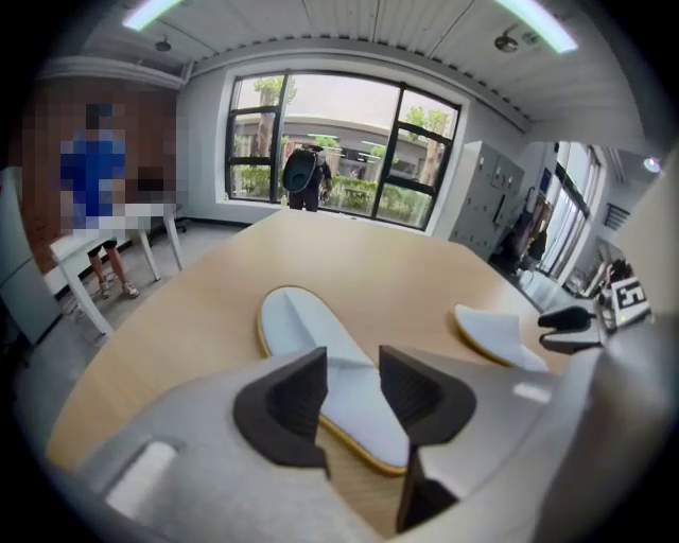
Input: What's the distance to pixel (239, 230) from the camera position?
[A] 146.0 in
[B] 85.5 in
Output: B
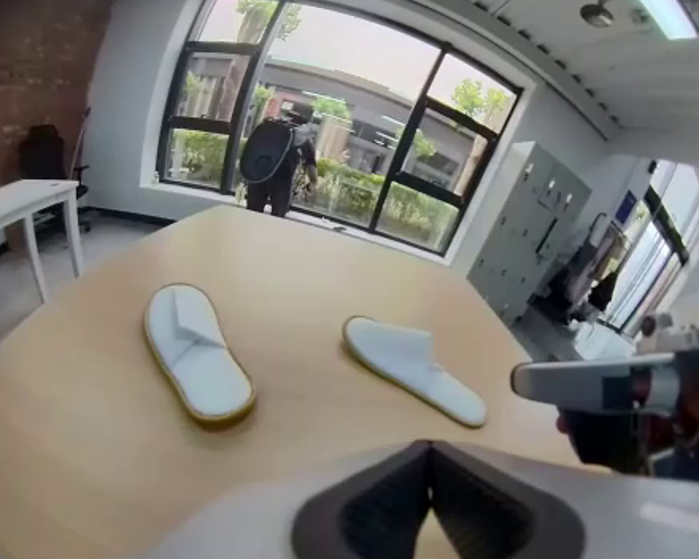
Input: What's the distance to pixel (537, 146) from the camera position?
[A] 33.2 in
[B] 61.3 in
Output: B
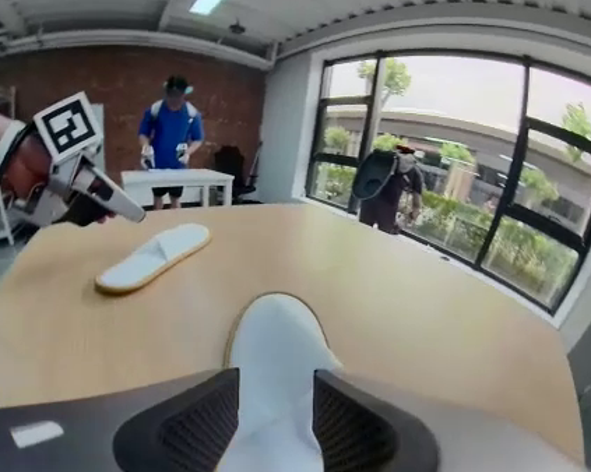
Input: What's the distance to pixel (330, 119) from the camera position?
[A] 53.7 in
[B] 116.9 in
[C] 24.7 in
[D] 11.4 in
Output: B
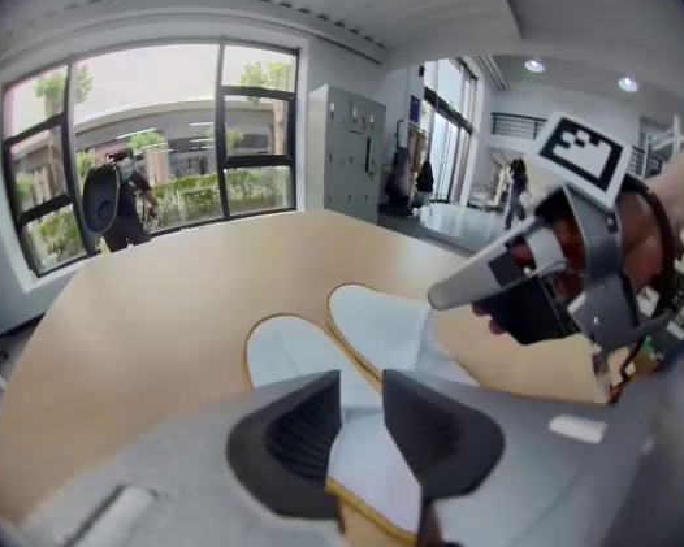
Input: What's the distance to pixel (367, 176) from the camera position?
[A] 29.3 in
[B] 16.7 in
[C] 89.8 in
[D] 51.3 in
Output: C
